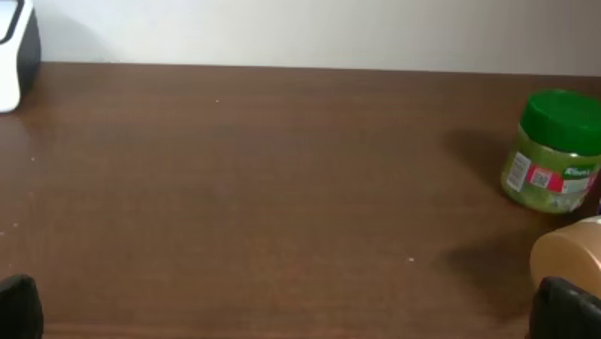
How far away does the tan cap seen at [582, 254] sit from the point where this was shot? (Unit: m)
0.244 m
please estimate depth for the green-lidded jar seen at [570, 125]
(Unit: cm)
35.1 cm
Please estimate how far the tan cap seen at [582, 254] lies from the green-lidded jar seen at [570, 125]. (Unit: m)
0.138 m
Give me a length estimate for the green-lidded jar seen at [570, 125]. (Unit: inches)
3.8 in
